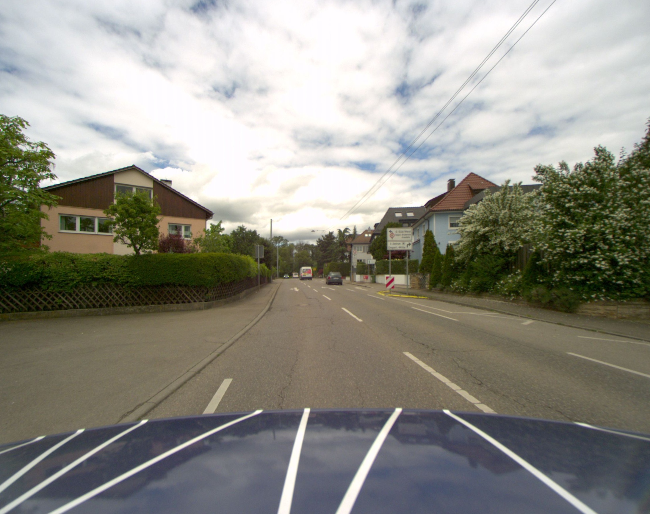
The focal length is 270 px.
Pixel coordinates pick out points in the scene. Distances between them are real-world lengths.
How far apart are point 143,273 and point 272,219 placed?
27403 millimetres

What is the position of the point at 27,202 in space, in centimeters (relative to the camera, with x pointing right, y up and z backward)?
(-961, 175, -821)

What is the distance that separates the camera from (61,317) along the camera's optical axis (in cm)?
861

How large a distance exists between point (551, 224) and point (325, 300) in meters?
10.0

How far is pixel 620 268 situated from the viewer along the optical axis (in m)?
8.01

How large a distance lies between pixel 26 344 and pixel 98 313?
286 cm

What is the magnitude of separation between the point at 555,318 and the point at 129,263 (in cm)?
1504

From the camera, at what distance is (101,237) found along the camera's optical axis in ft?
58.8

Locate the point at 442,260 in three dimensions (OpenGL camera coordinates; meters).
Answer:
(7.65, -0.28, -18.44)

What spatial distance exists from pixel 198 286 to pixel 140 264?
2124mm

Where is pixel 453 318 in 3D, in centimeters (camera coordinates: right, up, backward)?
(443, -215, -966)

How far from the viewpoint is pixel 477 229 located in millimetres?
14293

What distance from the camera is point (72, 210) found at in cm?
1717

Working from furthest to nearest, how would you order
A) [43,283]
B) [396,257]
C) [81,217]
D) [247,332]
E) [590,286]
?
[396,257] > [81,217] > [590,286] > [43,283] > [247,332]

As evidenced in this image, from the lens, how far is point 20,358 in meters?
5.37

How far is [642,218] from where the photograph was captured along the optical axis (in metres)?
8.81

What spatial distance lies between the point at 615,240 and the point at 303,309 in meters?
10.3

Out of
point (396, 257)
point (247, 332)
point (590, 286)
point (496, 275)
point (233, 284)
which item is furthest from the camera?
point (396, 257)

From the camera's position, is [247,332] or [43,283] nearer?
[247,332]

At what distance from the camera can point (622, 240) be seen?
871cm

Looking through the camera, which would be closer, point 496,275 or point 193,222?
point 496,275

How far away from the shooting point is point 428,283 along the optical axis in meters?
19.0

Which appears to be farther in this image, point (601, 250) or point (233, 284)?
point (233, 284)
